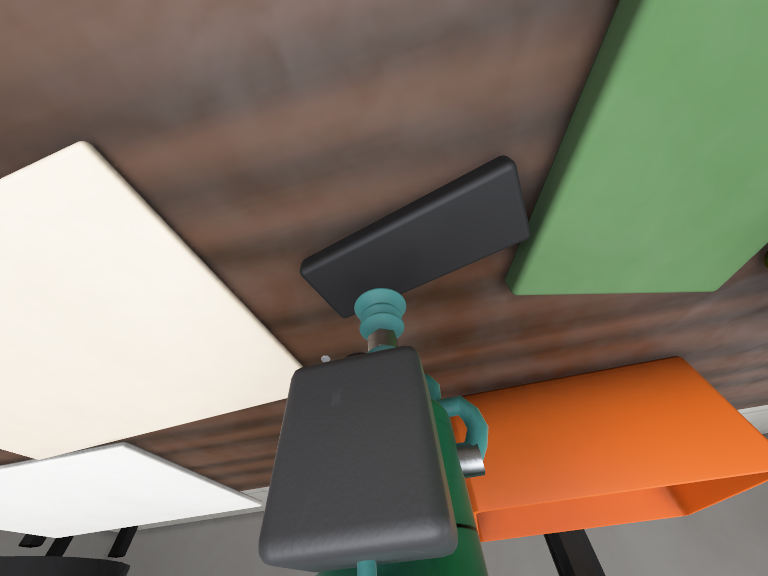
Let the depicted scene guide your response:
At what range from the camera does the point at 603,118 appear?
119 mm

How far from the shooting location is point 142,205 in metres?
0.14

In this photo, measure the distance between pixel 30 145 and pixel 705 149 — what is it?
1.014 ft

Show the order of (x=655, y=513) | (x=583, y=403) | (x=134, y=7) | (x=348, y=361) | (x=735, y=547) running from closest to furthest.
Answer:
(x=348, y=361) < (x=134, y=7) < (x=583, y=403) < (x=655, y=513) < (x=735, y=547)

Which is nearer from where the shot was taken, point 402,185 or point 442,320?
point 402,185

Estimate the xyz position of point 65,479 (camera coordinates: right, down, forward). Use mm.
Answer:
(-410, 246, 361)

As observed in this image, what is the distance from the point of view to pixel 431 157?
0.465 ft

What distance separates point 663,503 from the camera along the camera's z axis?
330 mm

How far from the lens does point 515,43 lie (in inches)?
4.53

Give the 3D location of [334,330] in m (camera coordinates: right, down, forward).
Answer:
(-0.039, 0.034, 0.222)

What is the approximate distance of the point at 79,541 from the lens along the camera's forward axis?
187.6 centimetres

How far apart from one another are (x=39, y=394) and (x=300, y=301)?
253 mm

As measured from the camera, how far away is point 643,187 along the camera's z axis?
14.1cm

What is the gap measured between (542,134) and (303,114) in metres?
0.12

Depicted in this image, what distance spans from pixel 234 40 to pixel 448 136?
0.10m

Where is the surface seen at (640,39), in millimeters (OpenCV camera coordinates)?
(94, -91, 103)

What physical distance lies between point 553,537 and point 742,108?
89.8 cm

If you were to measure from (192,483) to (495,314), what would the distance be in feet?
1.58

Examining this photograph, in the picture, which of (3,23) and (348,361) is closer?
(348,361)

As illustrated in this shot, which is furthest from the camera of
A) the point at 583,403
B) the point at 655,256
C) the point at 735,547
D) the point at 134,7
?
the point at 735,547

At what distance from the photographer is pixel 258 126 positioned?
12.8cm

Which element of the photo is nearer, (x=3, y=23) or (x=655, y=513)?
(x=3, y=23)

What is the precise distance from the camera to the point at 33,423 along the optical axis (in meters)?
0.27
